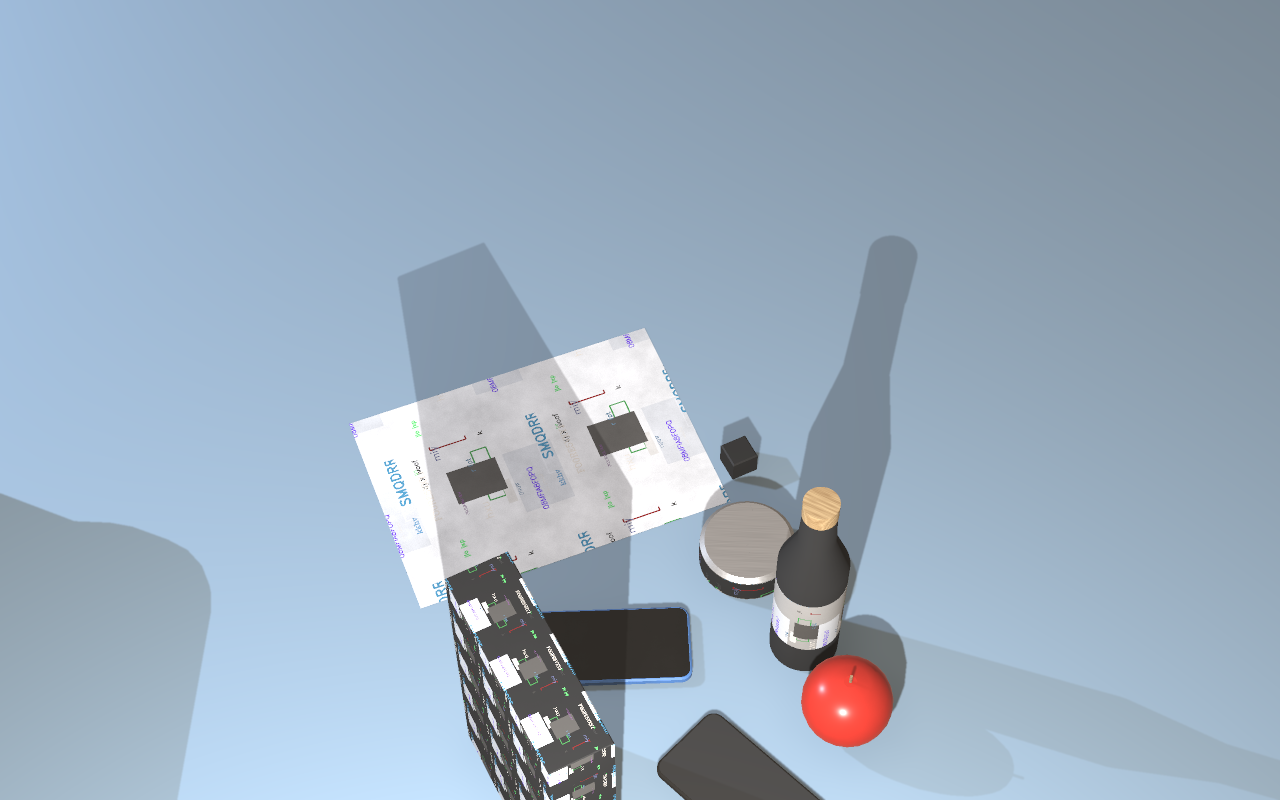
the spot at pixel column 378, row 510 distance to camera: 6.4 ft
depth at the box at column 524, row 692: 5.1 ft
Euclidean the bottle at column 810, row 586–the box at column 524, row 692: 1.0 ft
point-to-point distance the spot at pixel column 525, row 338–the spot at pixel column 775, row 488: 0.9 ft
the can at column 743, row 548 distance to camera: 6.2 ft
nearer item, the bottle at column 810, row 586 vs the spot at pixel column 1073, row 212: the bottle at column 810, row 586
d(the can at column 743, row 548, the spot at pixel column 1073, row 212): 1.7 ft
